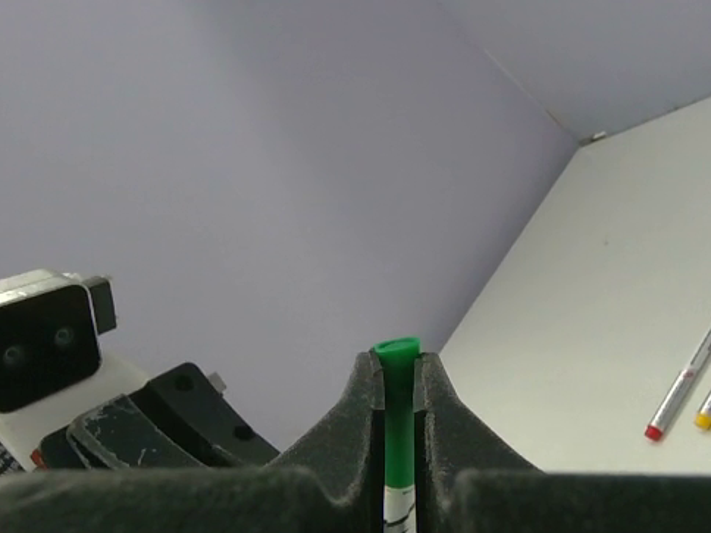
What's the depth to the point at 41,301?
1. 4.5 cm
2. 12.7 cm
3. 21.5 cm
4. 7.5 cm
3.
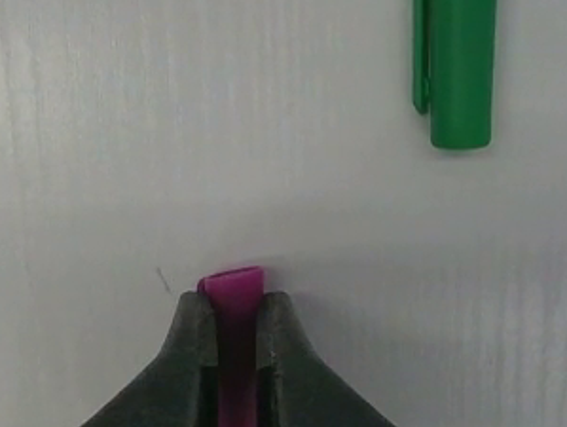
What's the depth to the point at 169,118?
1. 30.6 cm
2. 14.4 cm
2.
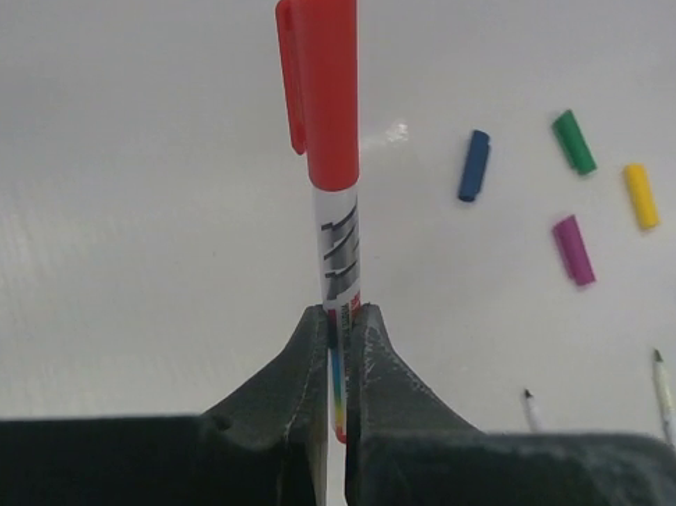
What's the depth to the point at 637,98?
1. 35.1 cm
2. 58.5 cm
1.
